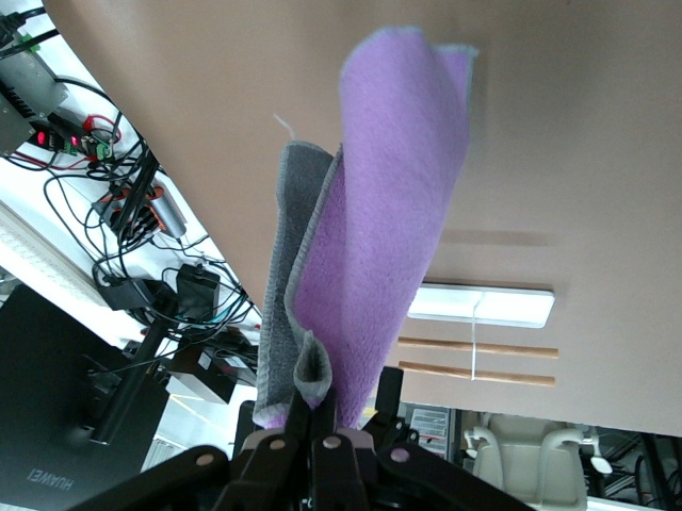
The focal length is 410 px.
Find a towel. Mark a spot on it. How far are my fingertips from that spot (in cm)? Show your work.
Where the fingertips would meet: pixel (316, 407), depth ≈ 16.4 cm
Towel: pixel (366, 249), depth ≈ 17.4 cm
Forward = object depth − fingertip depth = 17.4 − 16.4 = 1.0 cm
Right of the fingertips ≈ 2.0 cm
Down from the fingertips ≈ -6.3 cm
Distance = √(forward² + right² + down²) = √(1.0² + 2.0² + (-6.3)²) = 6.7 cm
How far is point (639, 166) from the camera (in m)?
0.443
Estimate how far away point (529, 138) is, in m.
0.445
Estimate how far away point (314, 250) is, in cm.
18.1
